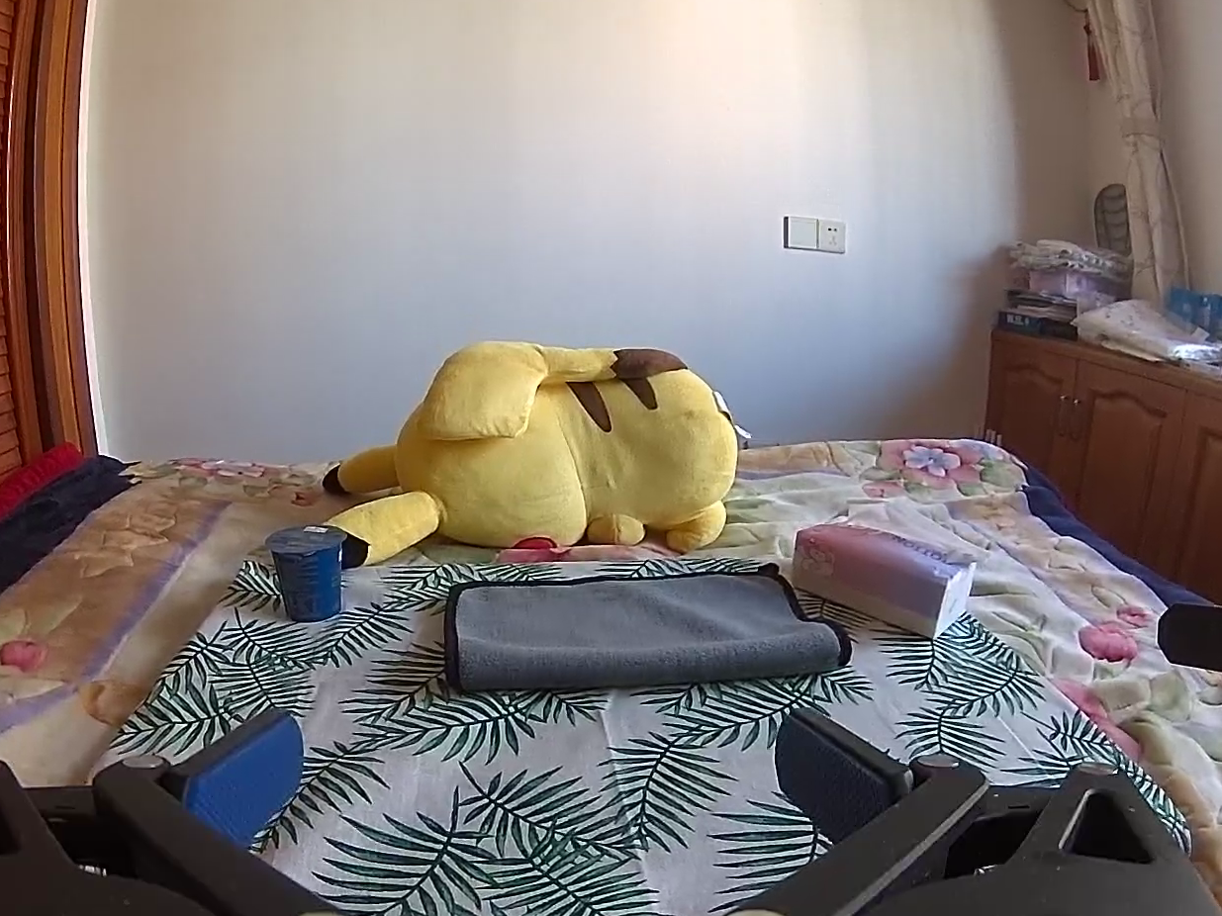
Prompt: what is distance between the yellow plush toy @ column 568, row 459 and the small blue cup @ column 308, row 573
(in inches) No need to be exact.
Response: 13 inches

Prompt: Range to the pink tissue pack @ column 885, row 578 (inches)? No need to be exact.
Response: 22 inches

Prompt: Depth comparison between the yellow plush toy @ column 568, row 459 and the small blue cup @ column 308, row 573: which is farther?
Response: the yellow plush toy

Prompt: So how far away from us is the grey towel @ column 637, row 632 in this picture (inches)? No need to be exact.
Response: 21 inches

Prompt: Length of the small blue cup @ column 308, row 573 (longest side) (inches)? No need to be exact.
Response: 3 inches

